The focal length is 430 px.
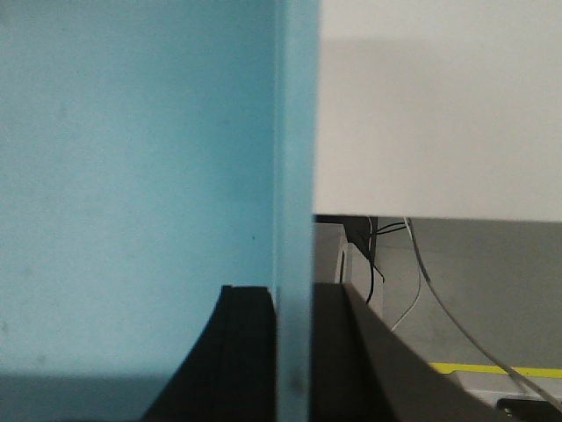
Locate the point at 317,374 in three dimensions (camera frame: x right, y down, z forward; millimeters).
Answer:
(7, 32, 79)

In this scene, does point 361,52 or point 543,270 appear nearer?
point 361,52

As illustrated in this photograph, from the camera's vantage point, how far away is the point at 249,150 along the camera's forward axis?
0.617 ft

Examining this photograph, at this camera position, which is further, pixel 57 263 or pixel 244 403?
pixel 57 263

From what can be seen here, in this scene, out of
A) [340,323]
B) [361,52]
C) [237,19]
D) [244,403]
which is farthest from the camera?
[361,52]

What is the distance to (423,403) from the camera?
6.8 cm

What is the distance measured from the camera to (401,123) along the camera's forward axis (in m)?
0.313

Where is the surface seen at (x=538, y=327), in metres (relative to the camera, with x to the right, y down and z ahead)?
(0.694, 0.351, 1.173)

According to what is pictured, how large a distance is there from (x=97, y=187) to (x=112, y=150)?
0.018 meters

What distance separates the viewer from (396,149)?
0.315m

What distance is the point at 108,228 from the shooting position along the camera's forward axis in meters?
0.193

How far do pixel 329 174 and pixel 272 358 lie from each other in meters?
0.245

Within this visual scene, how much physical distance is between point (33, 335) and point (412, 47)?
0.925ft

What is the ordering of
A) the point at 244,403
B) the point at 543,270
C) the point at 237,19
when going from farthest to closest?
the point at 543,270 → the point at 237,19 → the point at 244,403

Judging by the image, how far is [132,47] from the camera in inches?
7.25

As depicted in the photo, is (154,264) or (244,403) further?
(154,264)

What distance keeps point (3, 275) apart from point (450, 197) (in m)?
0.278

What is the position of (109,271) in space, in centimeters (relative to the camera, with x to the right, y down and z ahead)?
(-7.7, 3.3, 19.5)

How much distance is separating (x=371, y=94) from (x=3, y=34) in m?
0.222

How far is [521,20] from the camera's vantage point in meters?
0.291

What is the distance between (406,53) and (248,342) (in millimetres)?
267

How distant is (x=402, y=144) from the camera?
0.315 metres

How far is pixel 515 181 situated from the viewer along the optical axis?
1.023 feet
